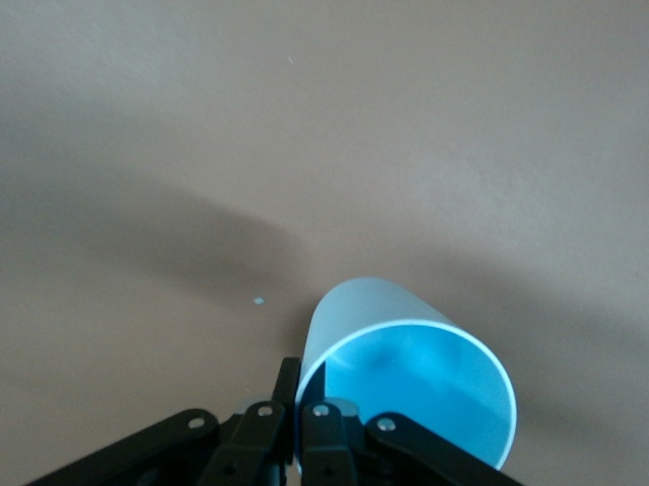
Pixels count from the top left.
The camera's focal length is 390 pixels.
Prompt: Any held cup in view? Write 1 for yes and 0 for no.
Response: 1

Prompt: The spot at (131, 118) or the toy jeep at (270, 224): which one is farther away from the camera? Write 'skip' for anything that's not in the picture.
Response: skip

